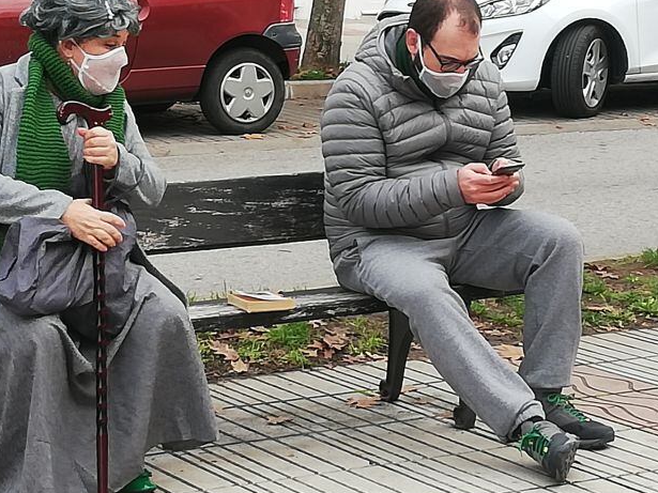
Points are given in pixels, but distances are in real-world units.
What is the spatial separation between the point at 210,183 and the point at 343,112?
59cm

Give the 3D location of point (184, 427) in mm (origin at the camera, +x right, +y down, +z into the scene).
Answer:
(-411, 514, 5412)

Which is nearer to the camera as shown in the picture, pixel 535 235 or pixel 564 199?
pixel 535 235

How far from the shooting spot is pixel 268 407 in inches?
247

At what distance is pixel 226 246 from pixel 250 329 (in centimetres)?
106

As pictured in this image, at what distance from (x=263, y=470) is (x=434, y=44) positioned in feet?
4.58

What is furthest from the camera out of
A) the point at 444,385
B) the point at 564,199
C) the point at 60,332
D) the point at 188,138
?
the point at 188,138

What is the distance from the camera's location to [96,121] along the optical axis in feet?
17.0

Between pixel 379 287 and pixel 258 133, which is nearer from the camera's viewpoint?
pixel 379 287

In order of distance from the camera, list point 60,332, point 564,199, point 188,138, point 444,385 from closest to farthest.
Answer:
1. point 60,332
2. point 444,385
3. point 564,199
4. point 188,138

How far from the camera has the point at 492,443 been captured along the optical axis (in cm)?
589

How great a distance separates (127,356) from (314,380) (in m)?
1.48

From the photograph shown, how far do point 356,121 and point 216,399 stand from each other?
43.7 inches

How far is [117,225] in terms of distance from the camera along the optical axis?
5119 mm

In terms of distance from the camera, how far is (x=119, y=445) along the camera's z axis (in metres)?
5.22

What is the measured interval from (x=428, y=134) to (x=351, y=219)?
363 millimetres

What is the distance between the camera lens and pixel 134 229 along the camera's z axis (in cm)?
530

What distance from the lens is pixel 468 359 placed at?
18.3 ft

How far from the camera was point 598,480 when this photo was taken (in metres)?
5.47

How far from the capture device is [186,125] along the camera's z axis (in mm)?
13957

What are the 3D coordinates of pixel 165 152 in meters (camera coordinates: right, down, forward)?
(-1.09, -0.62, 12.56)

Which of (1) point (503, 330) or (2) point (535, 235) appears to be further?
(1) point (503, 330)

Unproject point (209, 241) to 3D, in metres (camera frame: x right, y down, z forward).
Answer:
(-0.39, -0.02, 6.17)
